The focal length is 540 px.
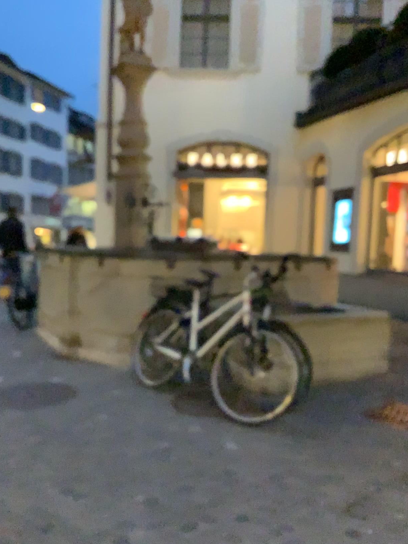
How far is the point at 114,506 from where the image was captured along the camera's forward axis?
2.55 meters

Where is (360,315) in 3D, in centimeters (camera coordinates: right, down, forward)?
(140, 39, 484)

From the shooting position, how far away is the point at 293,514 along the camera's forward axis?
2.50 m

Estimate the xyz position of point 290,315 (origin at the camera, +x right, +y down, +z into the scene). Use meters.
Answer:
(0.75, 0.38, 4.72)

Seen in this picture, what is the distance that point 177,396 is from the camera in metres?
4.27

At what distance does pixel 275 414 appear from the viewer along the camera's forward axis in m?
3.64

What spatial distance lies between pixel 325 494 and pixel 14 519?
1488mm

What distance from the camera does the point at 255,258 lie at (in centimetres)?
426

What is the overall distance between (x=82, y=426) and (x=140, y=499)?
1055mm

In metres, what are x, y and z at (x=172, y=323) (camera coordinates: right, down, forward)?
(-0.26, 0.44, 4.58)

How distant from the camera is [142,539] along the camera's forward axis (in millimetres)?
2294

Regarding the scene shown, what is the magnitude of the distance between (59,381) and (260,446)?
2.11m

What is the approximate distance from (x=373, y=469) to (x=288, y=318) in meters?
1.82

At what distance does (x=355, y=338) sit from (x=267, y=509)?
255 cm

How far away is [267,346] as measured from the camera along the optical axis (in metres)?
3.84

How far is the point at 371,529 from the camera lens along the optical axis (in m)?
2.38

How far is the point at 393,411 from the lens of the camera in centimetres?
385
